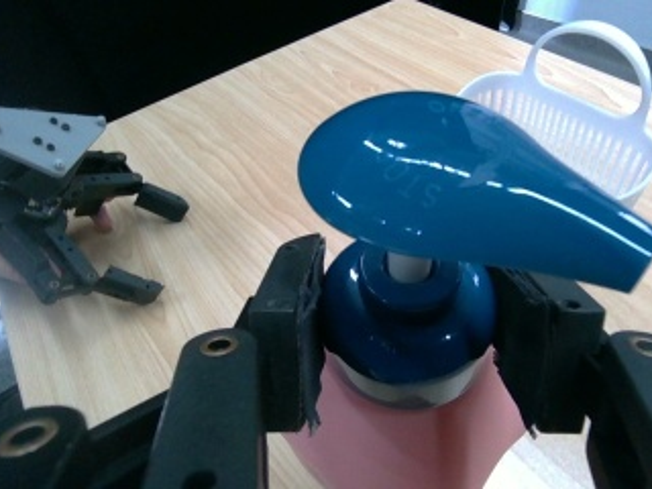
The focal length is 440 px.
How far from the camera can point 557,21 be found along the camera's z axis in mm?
1609

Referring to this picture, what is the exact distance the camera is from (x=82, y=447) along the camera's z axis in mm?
57

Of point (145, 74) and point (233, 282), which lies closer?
point (233, 282)

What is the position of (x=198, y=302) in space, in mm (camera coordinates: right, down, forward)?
(-94, 44, 342)

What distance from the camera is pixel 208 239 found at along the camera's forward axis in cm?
38.2

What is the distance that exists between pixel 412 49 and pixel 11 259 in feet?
1.527

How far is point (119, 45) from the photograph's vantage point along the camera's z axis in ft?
3.717

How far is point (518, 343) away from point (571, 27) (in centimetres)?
26.4

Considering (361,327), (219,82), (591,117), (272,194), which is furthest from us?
(219,82)

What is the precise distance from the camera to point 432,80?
49.0cm

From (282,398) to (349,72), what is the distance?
0.508m

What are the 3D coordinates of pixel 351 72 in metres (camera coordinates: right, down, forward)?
(0.031, -0.205, 0.526)

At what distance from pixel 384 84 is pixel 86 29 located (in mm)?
911

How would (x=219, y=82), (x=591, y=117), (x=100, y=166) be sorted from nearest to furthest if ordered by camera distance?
(x=591, y=117) < (x=100, y=166) < (x=219, y=82)

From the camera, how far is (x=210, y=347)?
2.77 inches

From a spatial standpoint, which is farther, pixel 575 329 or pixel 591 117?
pixel 591 117

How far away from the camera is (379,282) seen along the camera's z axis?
0.077m

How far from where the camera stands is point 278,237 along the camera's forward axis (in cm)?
37.1

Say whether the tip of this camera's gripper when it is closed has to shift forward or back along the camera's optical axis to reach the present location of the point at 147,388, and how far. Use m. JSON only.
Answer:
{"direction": "forward", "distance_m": 0.191}

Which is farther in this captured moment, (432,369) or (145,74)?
(145,74)

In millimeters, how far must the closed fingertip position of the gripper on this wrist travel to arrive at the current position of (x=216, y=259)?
276

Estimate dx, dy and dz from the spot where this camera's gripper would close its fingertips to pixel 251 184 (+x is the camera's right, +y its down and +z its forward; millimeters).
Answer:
(-87, -62, 309)

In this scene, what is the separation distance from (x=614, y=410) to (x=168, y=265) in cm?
35.3

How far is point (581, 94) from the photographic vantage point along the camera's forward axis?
43.5cm

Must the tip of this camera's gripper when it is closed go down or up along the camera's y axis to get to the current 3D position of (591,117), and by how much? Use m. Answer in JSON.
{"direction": "up", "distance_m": 0.090}

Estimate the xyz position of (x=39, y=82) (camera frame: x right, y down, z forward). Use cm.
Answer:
(-67.1, -38.3, 110.2)

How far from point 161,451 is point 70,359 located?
32.5 cm
